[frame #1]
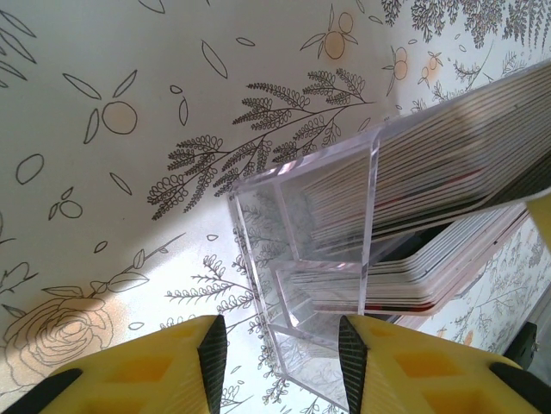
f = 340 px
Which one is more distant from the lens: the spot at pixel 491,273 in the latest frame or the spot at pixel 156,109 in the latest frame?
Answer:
the spot at pixel 491,273 in the latest frame
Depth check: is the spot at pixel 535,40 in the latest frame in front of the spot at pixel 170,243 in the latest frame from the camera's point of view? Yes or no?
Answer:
no
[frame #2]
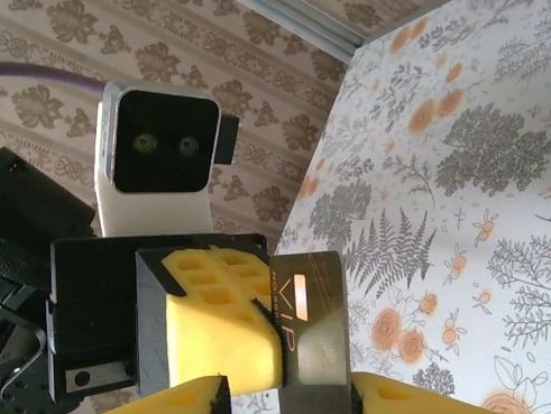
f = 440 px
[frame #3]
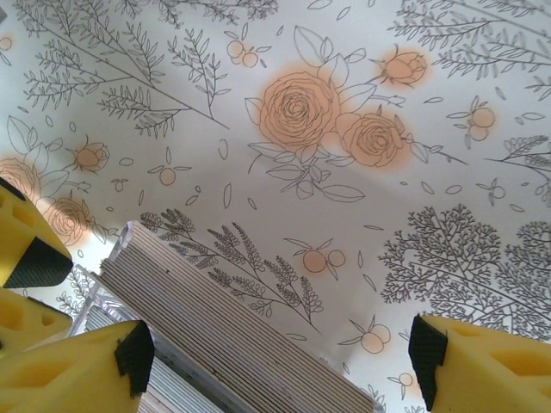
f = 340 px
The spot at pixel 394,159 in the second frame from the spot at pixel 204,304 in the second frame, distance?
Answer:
around 42.2 cm
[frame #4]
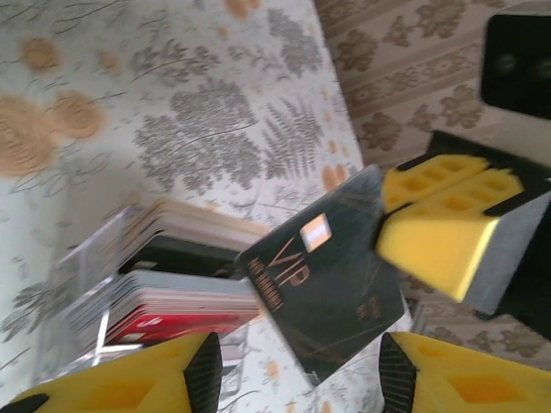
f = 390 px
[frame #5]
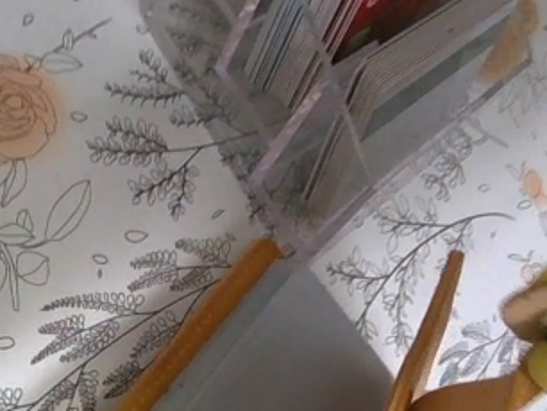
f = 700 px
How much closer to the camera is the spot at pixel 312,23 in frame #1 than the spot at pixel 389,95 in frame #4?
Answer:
50.0 cm
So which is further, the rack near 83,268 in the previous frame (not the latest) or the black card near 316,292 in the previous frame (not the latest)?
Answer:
the rack
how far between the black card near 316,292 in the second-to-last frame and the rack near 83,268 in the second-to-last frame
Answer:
around 13.9 cm
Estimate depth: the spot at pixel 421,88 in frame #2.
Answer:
around 51.4 cm
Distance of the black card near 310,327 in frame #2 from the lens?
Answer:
around 9.2 cm
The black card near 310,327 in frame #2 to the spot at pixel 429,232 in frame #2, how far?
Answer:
around 34.2 cm
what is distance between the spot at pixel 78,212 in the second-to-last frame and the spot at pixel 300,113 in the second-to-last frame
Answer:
around 31.3 cm
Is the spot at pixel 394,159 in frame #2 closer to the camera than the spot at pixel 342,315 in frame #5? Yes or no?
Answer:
no
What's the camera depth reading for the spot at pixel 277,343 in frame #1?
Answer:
around 14.6 cm
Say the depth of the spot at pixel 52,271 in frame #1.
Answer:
around 9.1 cm
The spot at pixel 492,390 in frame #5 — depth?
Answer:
around 14.1 cm
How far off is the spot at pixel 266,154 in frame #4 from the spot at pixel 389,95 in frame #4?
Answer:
around 32.4 cm
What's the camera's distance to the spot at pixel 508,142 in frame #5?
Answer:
around 31.7 cm
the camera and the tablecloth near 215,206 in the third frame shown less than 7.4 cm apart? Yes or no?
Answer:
no
